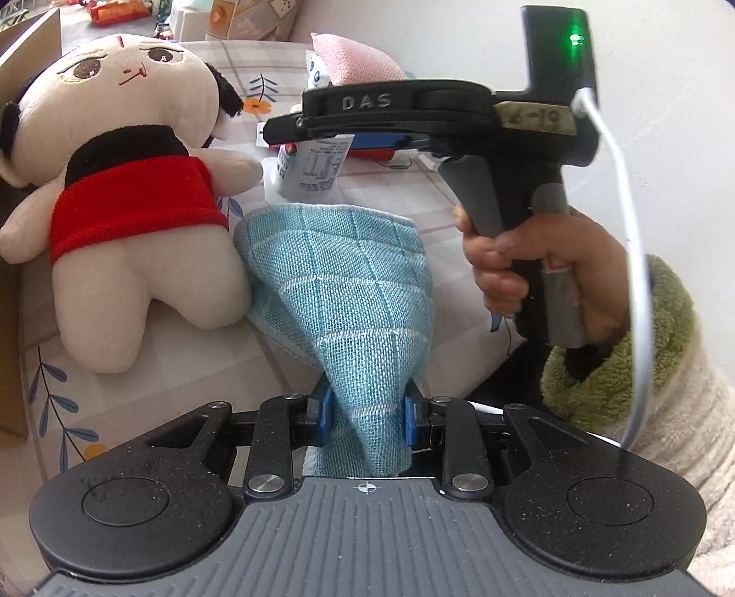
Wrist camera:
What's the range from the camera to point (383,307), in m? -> 0.134m
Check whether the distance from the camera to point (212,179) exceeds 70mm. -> yes
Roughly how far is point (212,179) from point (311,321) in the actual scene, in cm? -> 9.2cm
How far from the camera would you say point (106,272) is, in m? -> 0.114m
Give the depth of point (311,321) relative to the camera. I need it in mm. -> 128mm
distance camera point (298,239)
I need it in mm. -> 151mm
